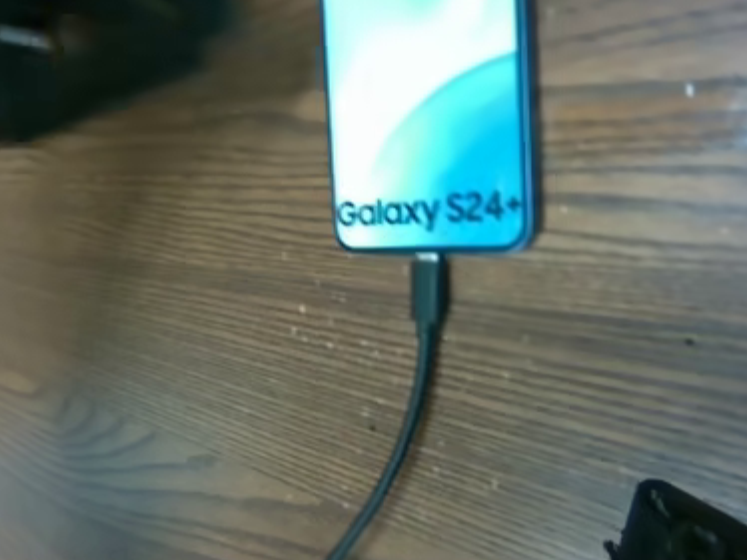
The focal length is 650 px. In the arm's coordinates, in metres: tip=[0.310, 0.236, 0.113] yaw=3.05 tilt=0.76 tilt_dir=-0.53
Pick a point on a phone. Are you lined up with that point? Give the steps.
Phone: pixel (430, 81)
Spot straight below the gripper: (592, 354)
Offset right in the image: about -0.052 m
Offset up in the image: about 0.082 m
Image right, in the arm's axes = (cos(yaw), sin(yaw)) = (cos(3.05), sin(3.05)) = (-0.996, 0.091)
Image up, in the arm's axes = (-sin(yaw), cos(yaw)) = (-0.091, -0.996)
Move = offset right * image right + offset up * image up = -0.052 * (-0.996, 0.091) + 0.082 * (-0.091, -0.996) = (0.044, -0.086) m
New position = tip + move = (0.310, 0.236) + (0.044, -0.086) = (0.354, 0.150) m
Length of the move = sqrt(0.044^2 + (-0.086)^2) = 0.097 m
Lined up (within 0.02 m)? 0.097 >= 0.02, so no
